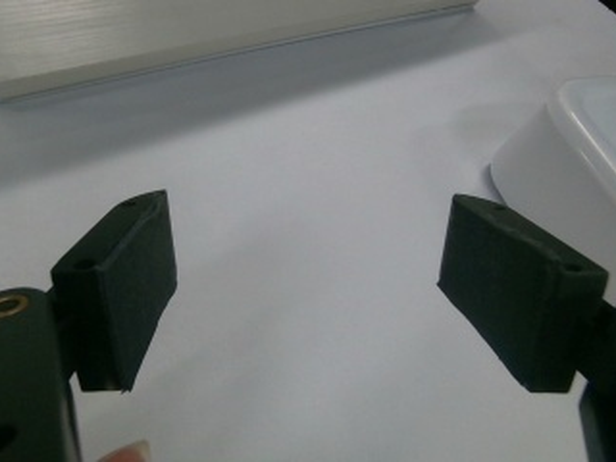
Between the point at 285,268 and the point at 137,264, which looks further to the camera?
the point at 285,268

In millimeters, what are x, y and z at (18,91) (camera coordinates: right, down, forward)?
(-132, -64, 181)

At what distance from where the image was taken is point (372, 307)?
0.195m

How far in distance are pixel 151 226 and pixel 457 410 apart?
156 millimetres

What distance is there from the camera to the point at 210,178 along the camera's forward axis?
20.1 centimetres

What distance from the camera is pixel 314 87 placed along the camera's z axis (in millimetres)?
263

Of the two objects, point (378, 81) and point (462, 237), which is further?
point (378, 81)

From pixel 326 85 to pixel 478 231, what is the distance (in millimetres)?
194

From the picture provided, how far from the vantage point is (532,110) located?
13.24 inches

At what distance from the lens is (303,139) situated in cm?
23.6

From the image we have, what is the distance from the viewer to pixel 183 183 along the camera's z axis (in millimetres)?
194

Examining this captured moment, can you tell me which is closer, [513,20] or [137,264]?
[137,264]

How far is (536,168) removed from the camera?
0.235m

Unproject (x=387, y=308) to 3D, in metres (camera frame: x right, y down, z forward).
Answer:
(0.037, 0.036, 0.198)

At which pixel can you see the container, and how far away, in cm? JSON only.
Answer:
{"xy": [613, 164], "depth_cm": 20.4}

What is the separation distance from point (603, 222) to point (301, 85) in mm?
177

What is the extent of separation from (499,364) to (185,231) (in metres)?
0.159

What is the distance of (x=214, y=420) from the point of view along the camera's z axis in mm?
147
